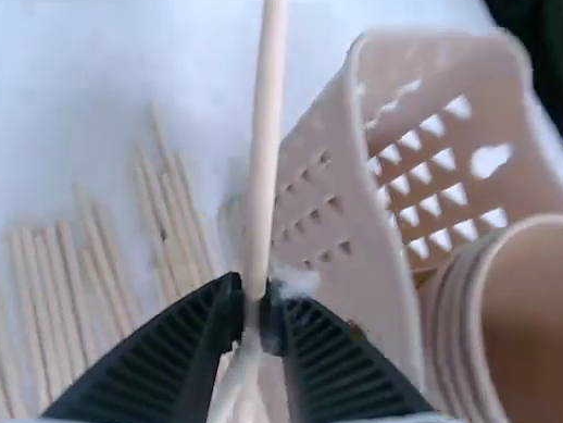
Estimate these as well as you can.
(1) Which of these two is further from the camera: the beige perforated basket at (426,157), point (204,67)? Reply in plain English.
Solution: Point (204,67) lies farther out.
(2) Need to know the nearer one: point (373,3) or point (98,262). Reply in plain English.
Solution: Point (98,262) is in front.
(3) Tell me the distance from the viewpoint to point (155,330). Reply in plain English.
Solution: 4.1 in.
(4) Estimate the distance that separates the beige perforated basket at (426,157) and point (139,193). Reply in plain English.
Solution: Roughly 6.2 in.
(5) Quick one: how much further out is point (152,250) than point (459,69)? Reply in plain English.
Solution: Point (152,250) is farther by 3.2 in.
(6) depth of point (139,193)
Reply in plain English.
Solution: Roughly 11.0 in from the viewpoint.
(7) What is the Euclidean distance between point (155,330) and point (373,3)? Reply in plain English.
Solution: The distance is about 13.8 in.
